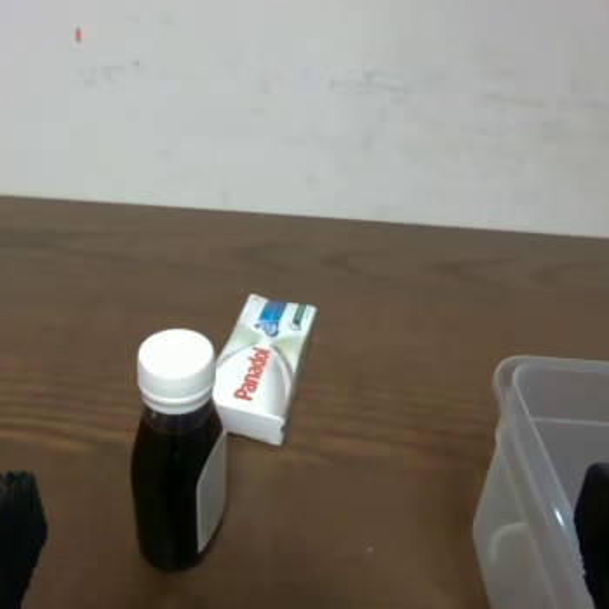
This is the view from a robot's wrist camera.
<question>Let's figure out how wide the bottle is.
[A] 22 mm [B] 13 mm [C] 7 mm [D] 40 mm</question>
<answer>D</answer>
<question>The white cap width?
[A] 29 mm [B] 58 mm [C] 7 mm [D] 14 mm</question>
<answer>A</answer>
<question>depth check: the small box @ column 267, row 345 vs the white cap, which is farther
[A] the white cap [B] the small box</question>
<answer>B</answer>
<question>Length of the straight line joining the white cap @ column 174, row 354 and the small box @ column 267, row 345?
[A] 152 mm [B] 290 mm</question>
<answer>A</answer>
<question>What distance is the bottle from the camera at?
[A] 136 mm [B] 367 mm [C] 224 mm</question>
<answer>C</answer>
